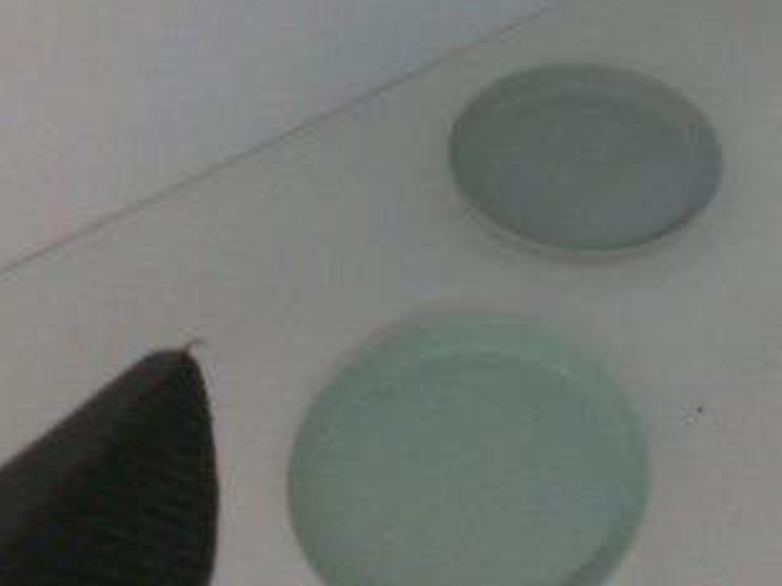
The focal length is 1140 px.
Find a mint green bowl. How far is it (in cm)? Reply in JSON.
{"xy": [466, 476], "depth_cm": 60.0}
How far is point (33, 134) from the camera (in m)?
0.67
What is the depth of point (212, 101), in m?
0.74
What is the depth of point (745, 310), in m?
0.68
